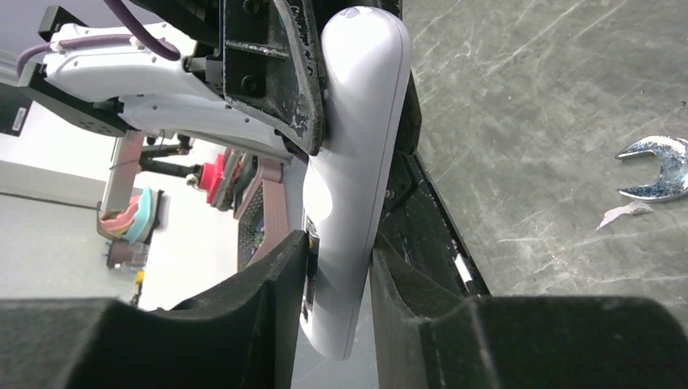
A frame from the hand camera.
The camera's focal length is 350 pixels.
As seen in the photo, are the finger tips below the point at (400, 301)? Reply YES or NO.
NO
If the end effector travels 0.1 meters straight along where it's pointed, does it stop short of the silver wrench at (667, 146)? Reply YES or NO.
NO
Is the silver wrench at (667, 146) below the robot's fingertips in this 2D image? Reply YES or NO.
NO
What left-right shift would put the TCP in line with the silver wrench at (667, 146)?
right by 0.207 meters
